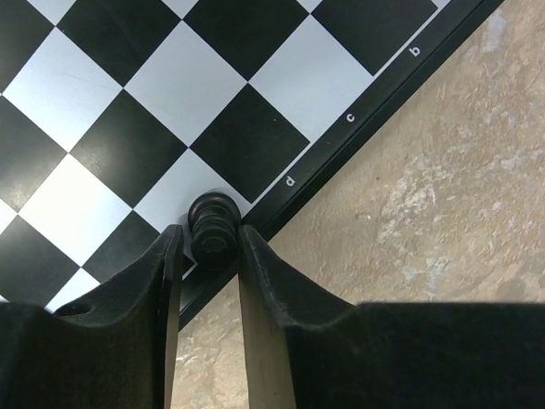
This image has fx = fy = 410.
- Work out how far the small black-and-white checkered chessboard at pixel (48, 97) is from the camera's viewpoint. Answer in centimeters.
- Close to 15 cm.
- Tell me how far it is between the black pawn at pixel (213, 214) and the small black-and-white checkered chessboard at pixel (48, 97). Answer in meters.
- Approximately 0.07 m.
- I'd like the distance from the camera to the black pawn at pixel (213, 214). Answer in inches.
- It's 6 in away.
